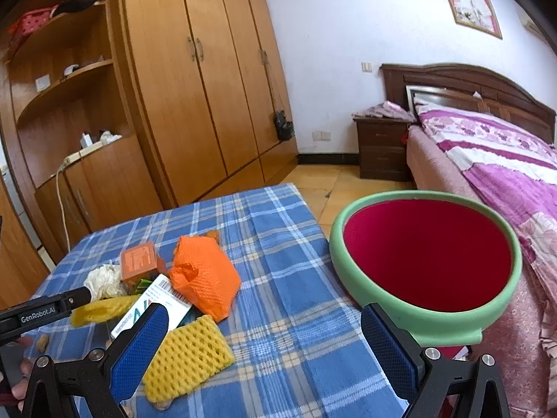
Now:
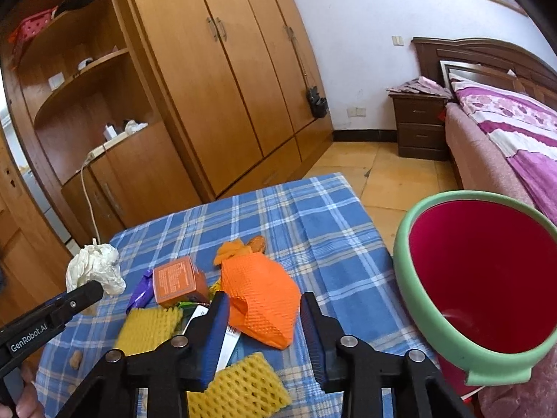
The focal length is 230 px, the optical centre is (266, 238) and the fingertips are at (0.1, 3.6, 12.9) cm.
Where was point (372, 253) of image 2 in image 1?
[312, 242]
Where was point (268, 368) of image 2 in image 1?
[214, 327]
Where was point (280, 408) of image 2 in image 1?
[223, 363]
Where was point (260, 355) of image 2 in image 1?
[209, 316]
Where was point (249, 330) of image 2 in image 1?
[198, 301]
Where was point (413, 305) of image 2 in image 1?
[345, 276]
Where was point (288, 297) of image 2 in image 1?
[235, 274]
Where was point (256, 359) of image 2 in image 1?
[205, 318]
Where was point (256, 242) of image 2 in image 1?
[210, 234]
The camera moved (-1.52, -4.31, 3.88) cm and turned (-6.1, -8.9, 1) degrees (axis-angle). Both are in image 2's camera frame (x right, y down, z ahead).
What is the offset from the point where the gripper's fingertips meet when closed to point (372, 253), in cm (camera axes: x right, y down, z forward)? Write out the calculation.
Match in image 1: (312, 242)
Lens distortion: small
Without the rotation = (312, 242) rotated by (6.1, 8.9, -1) degrees = (351, 216)
Parallax in y = 216 - 253 = -37 px
Pixels from centre = 216 - 238 = -22 px
Depth = (focal length * move down - pixels from centre * move ahead) / parallax = (230 * (-4.31) - (-22) * 3.88) / (-37) = (-991.3 - (-85.36)) / (-37) = -905.94 / (-37) = 24.5 cm
Right of the camera ~ 12.2 cm
Down from the camera ~ 1.6 cm
From the fingertips = (right, down, depth) - fingertips = (12.2, 1.6, 24.5) - (0.1, 3.6, 12.9) = (12.1, -2.0, 11.6) cm
Would closing now pinch that exact spot? no
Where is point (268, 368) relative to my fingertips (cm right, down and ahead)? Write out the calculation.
Match in image 1: (214, 327)
Lens distortion: too large to triangulate
Estimated depth ~ 15.7 cm
Right of the camera ~ 0.1 cm
Down from the camera ~ 10.0 cm
From the fingertips = (right, down, depth) - fingertips = (0.1, 10.0, 15.7) - (0.1, 3.6, 12.9) = (0.0, 6.4, 2.8) cm
Would closing now pinch that exact spot? no
